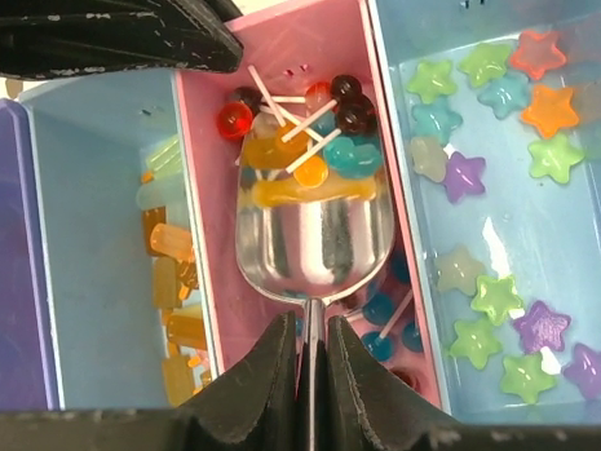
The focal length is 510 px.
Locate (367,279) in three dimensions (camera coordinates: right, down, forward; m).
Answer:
(0.025, 0.020, 0.185)

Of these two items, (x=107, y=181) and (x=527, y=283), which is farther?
(x=107, y=181)

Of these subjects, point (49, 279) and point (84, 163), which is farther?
point (84, 163)

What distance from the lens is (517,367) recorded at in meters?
0.20

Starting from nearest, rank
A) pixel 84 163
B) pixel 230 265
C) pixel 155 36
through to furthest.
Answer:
1. pixel 155 36
2. pixel 230 265
3. pixel 84 163

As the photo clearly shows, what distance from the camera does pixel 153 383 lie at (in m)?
0.26

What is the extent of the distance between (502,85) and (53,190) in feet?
0.67

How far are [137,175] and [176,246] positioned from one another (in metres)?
0.05

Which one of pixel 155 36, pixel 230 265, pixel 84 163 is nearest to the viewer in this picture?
pixel 155 36

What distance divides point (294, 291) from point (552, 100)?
13.6 centimetres

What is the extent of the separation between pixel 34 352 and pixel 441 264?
222mm

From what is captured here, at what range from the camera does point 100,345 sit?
0.24 m

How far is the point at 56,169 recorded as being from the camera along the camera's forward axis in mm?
235

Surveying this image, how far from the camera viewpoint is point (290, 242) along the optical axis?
198 mm

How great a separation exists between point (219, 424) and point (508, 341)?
166mm

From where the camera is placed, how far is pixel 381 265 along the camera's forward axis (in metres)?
0.19

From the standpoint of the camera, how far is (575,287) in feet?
0.66

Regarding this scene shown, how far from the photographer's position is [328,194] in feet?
0.67

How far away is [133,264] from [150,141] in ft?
0.22

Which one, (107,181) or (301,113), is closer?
(301,113)

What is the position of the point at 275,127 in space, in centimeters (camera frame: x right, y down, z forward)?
(-1.0, -4.0, 21.6)

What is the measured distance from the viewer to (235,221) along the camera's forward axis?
0.691 ft

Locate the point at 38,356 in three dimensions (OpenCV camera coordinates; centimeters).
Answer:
(-14.5, 7.2, 27.8)
